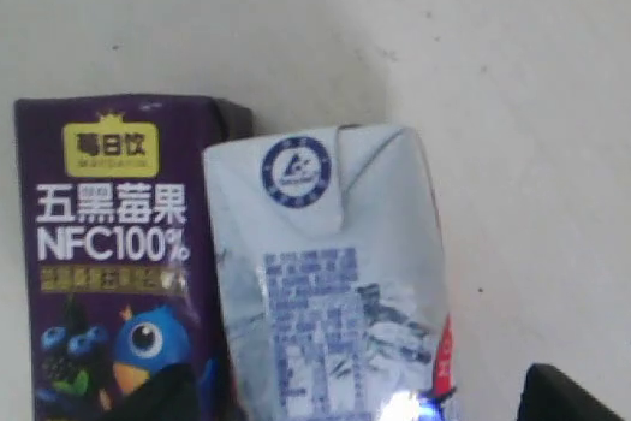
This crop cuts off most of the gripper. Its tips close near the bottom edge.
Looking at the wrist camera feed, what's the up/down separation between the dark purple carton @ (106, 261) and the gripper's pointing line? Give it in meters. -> Up: 0.019 m.
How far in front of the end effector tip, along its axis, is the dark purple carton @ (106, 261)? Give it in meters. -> 0.031 m.
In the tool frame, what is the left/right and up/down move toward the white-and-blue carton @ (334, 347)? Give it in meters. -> Left: 0.005 m and up: 0.010 m.
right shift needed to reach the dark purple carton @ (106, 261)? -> No.
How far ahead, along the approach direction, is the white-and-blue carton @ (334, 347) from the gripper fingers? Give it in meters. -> 0.006 m.
